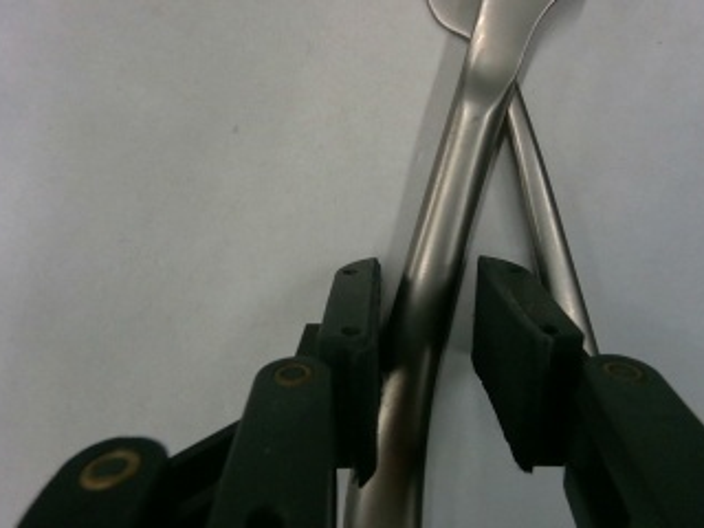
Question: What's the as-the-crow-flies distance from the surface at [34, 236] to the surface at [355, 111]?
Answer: Approx. 80 mm

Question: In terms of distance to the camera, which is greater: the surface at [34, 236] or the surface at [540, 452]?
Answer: The surface at [34, 236]

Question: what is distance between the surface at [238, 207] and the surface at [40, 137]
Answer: Approx. 48 mm

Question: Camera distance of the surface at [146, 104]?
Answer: Approx. 112 mm

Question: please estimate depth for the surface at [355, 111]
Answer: Approx. 108 mm

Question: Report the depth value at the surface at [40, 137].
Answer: Approx. 115 mm

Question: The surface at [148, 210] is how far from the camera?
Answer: Approx. 114 mm

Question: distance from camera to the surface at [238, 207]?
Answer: Approx. 112 mm

